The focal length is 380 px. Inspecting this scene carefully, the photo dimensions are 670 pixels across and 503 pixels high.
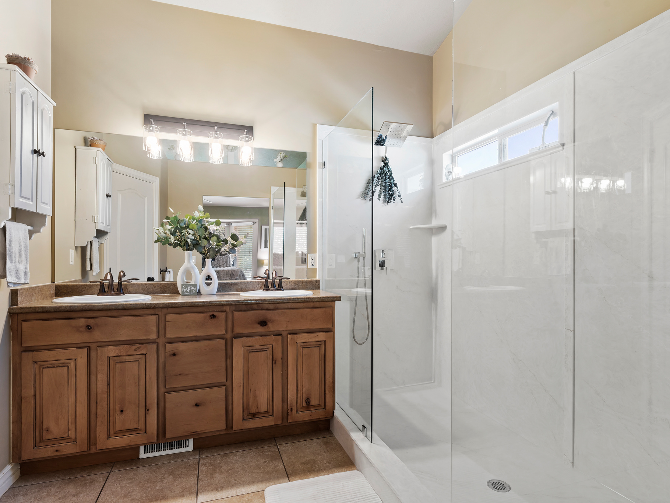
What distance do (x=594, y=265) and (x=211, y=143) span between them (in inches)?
95.4

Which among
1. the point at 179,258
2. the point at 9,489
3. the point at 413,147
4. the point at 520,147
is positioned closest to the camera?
the point at 520,147

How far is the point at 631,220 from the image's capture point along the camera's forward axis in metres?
0.97

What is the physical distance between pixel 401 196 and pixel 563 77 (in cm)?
197

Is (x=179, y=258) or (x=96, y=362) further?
(x=179, y=258)

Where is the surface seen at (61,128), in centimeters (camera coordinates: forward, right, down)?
(243, -171, -77)

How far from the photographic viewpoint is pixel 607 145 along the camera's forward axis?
101 cm

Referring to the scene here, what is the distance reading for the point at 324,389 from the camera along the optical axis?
2373 mm

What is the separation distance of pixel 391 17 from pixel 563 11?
1.93 metres

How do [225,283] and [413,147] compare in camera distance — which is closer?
[225,283]

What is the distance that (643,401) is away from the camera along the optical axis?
953mm

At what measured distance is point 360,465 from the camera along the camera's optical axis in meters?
1.96

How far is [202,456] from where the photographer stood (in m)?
2.15

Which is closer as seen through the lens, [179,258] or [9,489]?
[9,489]

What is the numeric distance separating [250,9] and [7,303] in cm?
228

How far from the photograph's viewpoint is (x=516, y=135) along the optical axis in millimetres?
1219

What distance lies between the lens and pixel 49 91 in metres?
2.39

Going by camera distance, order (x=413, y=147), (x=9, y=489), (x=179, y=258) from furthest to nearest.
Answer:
(x=413, y=147)
(x=179, y=258)
(x=9, y=489)

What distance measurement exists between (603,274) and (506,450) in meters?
0.68

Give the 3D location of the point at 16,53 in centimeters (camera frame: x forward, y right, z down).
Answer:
(199, -162, -100)

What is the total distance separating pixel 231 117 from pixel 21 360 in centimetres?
187

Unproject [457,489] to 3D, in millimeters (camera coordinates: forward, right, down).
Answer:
(1445, 473, 918)

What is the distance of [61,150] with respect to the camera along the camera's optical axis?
2.41 metres
